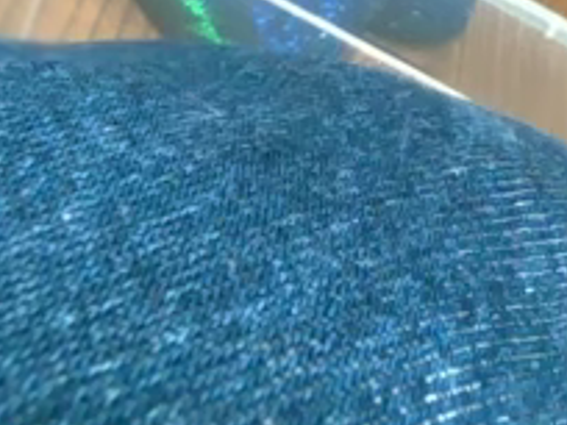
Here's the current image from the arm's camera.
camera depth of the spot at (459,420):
9.0 cm
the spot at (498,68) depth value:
25.2 cm
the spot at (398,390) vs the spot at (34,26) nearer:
The spot at (398,390)
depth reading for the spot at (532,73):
24.9 cm
